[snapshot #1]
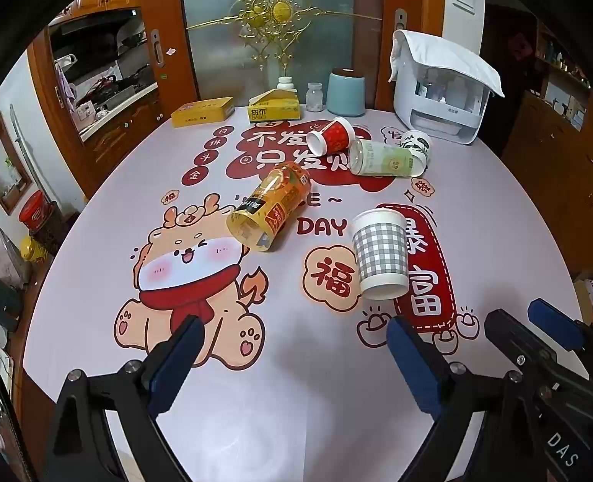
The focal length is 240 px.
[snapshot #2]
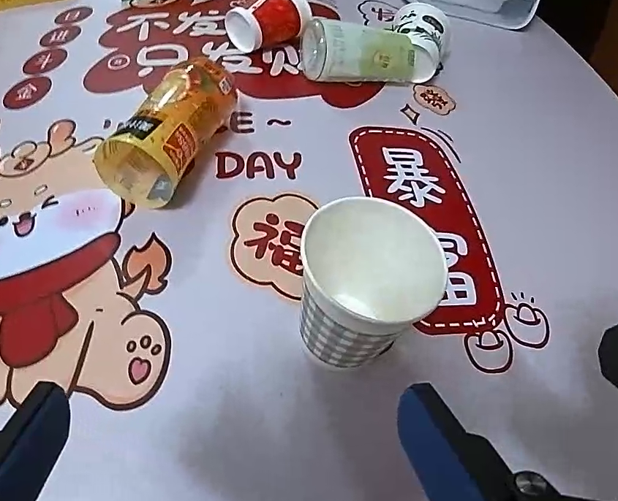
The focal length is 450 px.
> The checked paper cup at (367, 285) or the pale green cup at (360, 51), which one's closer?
the checked paper cup
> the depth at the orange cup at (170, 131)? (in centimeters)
28.8cm
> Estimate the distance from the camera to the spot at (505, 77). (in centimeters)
53.7cm
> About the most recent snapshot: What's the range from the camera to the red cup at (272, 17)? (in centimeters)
43.3cm
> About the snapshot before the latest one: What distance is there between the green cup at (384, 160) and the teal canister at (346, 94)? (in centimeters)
31.8cm
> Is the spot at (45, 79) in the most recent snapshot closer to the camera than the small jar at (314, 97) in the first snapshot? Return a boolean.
true
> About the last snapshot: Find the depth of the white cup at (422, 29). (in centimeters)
44.2cm
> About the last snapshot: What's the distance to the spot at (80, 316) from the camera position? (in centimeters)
25.5cm
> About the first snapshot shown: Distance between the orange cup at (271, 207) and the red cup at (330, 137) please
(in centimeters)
22.3cm
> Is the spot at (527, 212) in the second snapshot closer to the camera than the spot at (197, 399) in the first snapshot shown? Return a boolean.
false
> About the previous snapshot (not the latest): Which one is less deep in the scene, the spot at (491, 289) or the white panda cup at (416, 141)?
the spot at (491, 289)
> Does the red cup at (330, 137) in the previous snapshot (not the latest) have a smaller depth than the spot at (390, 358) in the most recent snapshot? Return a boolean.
false
